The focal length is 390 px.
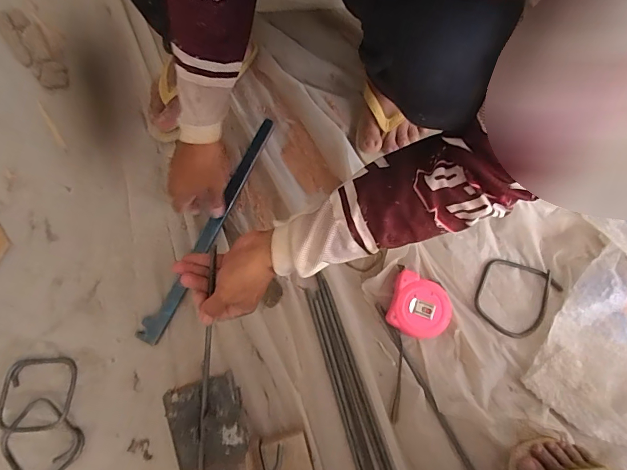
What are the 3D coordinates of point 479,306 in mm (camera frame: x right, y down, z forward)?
(252, 108, 591)

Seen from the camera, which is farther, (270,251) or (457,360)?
(457,360)

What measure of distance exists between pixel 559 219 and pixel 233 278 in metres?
0.516

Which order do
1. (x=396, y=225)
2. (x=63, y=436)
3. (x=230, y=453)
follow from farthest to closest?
(x=63, y=436) → (x=230, y=453) → (x=396, y=225)

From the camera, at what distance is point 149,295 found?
1.932 feet

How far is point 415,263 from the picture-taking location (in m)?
0.597

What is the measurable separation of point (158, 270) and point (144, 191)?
0.136 meters

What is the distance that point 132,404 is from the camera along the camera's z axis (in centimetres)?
56.0

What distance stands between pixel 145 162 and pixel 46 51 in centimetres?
28.0

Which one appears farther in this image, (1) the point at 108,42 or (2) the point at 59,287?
(1) the point at 108,42

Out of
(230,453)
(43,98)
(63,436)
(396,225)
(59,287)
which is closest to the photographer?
(396,225)

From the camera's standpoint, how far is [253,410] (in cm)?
55.5

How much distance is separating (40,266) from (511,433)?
740mm

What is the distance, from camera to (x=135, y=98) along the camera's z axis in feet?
2.227

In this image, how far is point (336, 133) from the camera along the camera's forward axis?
0.640m

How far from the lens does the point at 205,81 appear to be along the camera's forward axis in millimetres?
457

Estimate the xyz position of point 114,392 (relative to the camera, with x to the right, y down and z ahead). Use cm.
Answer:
(-28.4, 22.5, 55.6)

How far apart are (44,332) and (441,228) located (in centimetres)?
58.1

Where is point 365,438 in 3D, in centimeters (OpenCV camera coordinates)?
(7.3, 28.8, 55.0)

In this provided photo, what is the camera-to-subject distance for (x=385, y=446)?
54.7 cm

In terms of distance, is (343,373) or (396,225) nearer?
(396,225)

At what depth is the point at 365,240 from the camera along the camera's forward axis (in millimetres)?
394

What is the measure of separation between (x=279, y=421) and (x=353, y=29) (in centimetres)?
66.7
